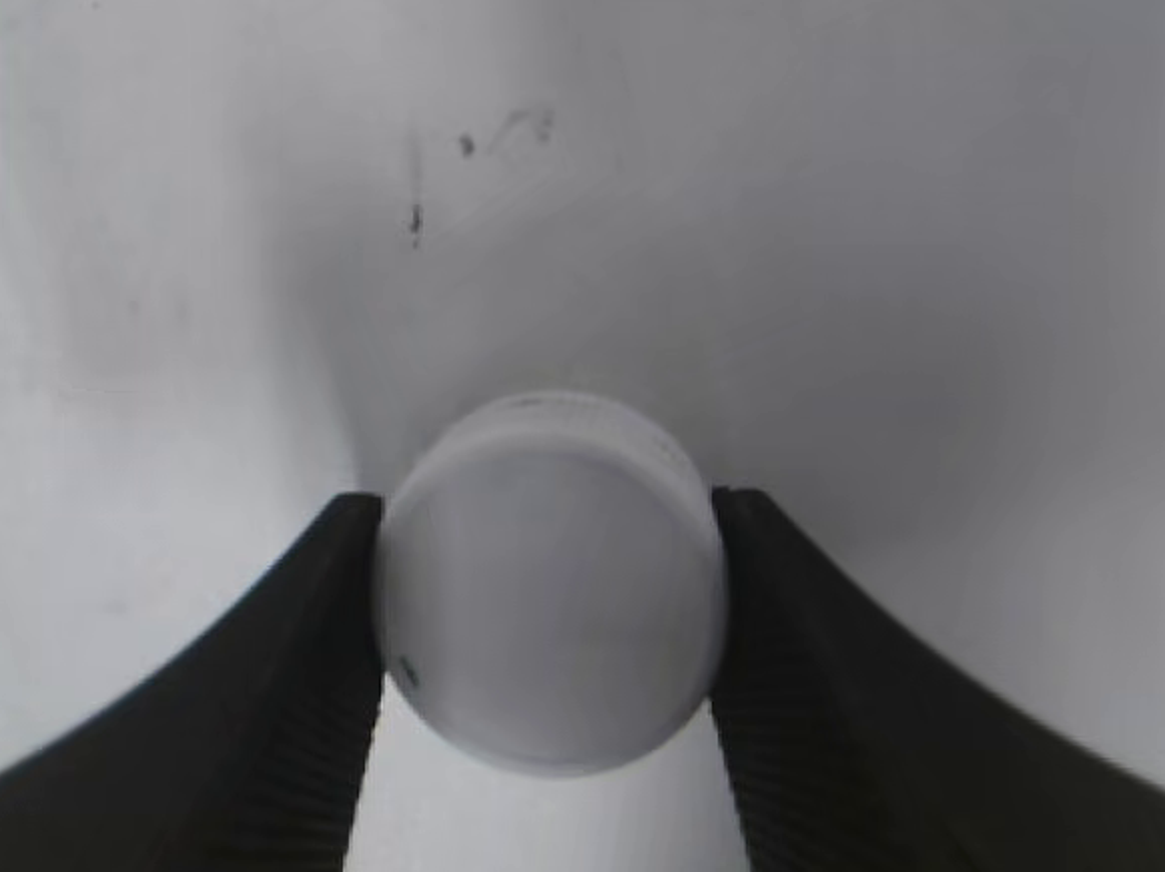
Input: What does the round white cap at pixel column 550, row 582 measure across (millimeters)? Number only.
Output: 38
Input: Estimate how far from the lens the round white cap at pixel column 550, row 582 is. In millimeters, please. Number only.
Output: 106
